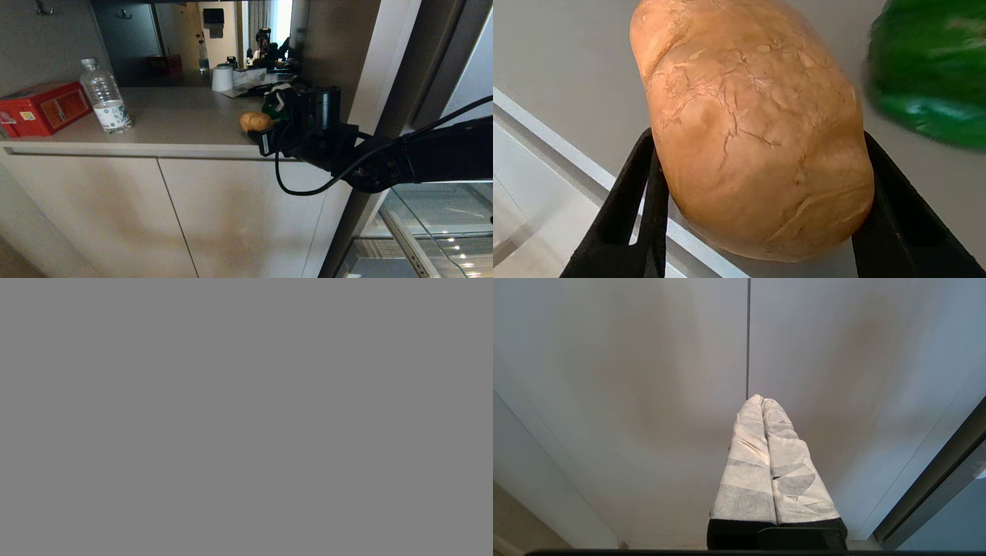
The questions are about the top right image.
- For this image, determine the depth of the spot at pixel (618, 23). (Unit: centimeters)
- I'd estimate 19.5 centimeters.
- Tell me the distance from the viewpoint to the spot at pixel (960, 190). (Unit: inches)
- Estimated at 5.8 inches.
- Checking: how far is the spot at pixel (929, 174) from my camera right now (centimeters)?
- I'd say 15.1 centimeters.
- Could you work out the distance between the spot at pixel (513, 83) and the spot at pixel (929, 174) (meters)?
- Around 0.188 meters.
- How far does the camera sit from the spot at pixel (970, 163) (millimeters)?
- It's roughly 155 millimeters from the lens.
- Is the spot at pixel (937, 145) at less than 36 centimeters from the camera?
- yes
